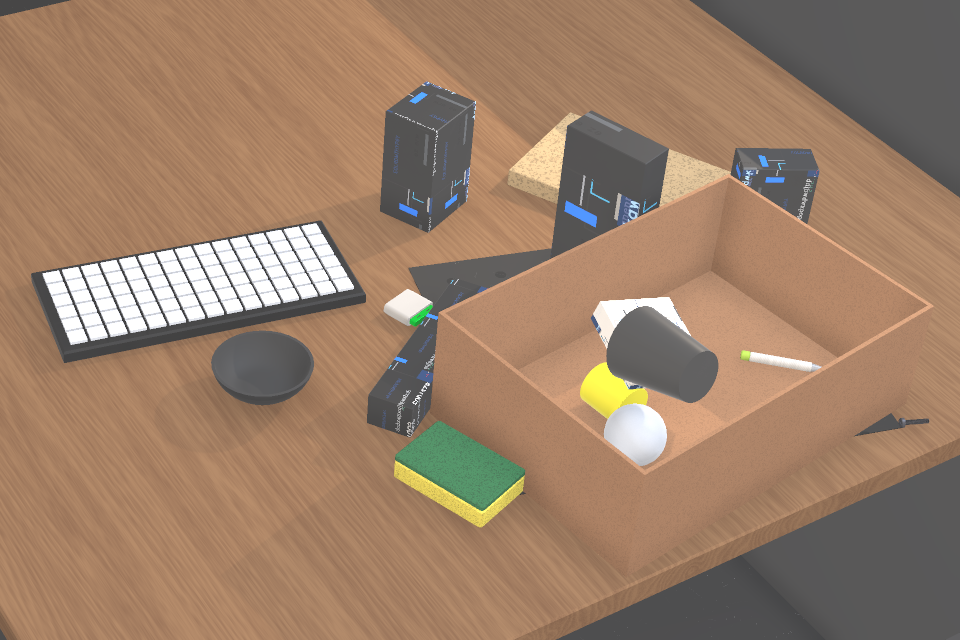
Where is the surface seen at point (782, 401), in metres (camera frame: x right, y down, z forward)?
(0.262, 0.071, 1.658)

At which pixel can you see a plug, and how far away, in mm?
[408, 308], 1878 mm

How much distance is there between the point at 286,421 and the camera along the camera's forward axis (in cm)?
175.4

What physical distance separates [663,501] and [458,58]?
835 millimetres

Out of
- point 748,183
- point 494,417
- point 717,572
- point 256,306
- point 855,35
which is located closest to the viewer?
point 494,417

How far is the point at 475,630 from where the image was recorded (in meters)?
1.574

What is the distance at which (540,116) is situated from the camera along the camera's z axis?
7.190 feet

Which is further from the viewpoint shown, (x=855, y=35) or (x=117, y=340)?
(x=855, y=35)

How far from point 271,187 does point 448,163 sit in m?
0.202

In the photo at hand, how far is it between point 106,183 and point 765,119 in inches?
29.86

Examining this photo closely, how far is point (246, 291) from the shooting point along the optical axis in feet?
6.138

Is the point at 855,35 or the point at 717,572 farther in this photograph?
the point at 717,572

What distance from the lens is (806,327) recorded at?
6.242 ft

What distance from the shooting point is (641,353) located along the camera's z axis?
167.1 centimetres

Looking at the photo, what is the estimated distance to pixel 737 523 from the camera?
169.7cm

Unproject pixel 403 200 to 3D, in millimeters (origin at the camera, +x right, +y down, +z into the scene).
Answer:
(-80, -124, 1993)

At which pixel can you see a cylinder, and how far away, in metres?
(609, 391), 1.760 metres

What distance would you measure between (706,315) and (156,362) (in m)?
0.546

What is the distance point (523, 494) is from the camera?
5.590ft
